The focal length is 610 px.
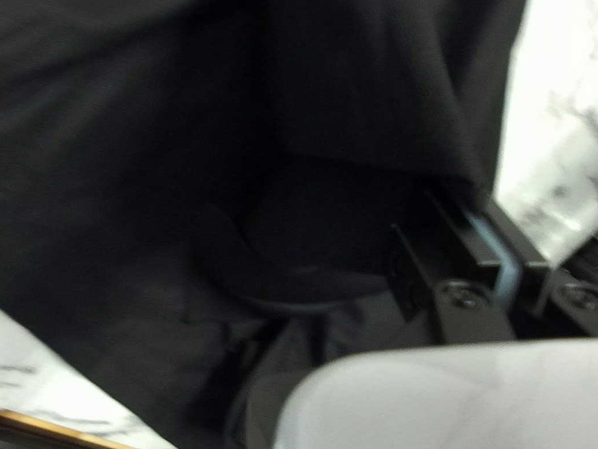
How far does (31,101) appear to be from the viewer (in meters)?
0.244

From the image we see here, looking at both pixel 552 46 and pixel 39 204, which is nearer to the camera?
pixel 39 204

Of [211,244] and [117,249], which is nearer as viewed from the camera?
[117,249]

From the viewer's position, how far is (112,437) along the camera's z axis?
43.9cm

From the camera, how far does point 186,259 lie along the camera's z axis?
36.3 centimetres

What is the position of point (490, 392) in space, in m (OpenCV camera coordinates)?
(0.023, 0.020, 0.079)

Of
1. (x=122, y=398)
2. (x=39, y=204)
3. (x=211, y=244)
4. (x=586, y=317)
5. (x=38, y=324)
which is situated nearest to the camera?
(x=586, y=317)

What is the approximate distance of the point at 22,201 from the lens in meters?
0.269

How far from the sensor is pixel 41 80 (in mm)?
240

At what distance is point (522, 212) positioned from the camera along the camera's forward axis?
0.603m

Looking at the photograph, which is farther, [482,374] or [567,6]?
[567,6]

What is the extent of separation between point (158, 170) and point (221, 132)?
3.9cm

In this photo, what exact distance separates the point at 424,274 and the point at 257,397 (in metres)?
0.049

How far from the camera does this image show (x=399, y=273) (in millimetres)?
150

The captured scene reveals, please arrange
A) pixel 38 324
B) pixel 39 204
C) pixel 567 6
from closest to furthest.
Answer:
pixel 39 204, pixel 38 324, pixel 567 6

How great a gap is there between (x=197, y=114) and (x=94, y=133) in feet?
0.180

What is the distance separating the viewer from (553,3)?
0.432 metres

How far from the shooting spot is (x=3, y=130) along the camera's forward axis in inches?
9.59

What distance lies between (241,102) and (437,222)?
0.623ft

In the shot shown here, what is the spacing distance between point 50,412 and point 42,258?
0.139m

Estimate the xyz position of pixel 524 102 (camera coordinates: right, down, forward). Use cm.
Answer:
(16.5, -9.2, 48.5)

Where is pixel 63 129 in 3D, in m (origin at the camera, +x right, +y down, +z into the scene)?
(-0.106, -0.043, 0.261)

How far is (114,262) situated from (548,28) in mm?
334
